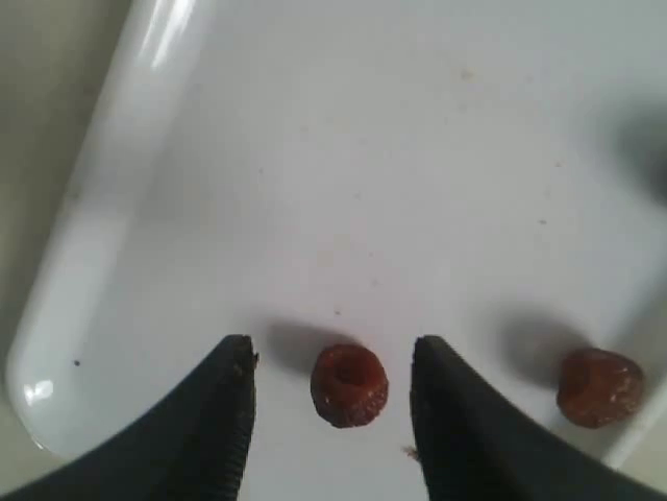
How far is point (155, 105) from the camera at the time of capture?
0.157 m

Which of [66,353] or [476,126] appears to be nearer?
[476,126]

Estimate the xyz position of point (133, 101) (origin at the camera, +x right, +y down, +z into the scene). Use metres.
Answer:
(-0.059, -0.039, 0.155)

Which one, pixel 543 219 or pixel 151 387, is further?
pixel 151 387

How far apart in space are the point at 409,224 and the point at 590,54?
6.8 centimetres

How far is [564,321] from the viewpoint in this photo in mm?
161

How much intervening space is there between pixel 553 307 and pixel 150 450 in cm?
13.0

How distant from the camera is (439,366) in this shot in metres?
0.100

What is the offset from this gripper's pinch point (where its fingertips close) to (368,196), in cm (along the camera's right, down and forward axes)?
(1.2, -4.2, 3.8)

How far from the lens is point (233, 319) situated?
6.84 inches

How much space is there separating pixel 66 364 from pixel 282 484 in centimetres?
8.9

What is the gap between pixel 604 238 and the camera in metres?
0.154

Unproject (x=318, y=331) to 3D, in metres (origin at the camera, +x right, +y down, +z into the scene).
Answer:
(-0.004, 0.034, 0.171)

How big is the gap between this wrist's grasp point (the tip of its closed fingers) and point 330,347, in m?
0.047

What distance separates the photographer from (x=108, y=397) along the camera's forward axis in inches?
7.34

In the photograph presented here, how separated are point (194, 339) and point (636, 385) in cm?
13.7

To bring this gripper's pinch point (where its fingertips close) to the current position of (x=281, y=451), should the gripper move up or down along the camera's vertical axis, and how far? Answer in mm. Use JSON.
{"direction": "down", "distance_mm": 47}

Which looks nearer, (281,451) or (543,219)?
(543,219)

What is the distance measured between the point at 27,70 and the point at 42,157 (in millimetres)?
27

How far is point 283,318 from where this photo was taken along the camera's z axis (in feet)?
0.563

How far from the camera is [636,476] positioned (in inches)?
6.79

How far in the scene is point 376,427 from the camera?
178 millimetres

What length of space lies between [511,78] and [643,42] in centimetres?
3.5

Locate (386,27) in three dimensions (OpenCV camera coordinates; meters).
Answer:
(0.015, -0.057, 0.146)

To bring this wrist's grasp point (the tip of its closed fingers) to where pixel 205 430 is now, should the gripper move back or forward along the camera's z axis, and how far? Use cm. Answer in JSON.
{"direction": "back", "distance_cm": 4.0}
